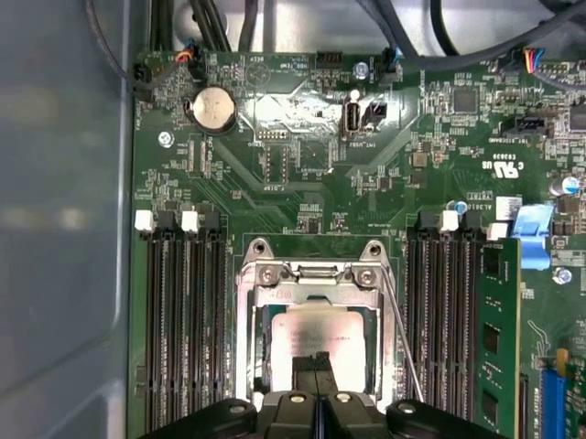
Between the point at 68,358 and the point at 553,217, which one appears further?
the point at 553,217

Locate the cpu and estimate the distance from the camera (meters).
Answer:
[316, 332], 0.167 meters

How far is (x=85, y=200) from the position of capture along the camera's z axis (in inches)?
5.61

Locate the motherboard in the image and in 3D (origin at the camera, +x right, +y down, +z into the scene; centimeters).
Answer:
(302,175), at (0.6, -2.3, 17.7)

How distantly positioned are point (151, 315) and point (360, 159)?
12.5 cm

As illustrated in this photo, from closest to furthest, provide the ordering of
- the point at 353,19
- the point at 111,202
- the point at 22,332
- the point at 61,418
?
1. the point at 22,332
2. the point at 61,418
3. the point at 111,202
4. the point at 353,19

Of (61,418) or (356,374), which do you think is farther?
(356,374)

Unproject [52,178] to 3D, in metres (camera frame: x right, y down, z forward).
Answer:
(-0.081, -0.015, 0.123)

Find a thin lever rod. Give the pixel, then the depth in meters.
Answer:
[407, 353], 0.173 meters

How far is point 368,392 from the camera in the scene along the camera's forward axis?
0.170 meters

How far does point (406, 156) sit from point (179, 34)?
136mm

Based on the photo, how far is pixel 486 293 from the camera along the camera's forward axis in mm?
164

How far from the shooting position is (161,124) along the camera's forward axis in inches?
6.96

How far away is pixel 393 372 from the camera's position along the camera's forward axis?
173 mm

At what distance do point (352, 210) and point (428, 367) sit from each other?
83 mm

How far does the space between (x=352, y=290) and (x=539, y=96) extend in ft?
0.439

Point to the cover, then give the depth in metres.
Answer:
(273, 296), 0.169 metres

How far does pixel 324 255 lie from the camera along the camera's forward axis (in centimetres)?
17.6

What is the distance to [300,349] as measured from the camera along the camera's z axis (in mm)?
167

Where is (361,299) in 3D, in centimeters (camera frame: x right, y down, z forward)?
(3.3, 3.6, 16.9)

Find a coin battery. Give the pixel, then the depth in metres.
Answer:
(211, 110), 0.171 metres

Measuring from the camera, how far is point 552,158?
0.177 m
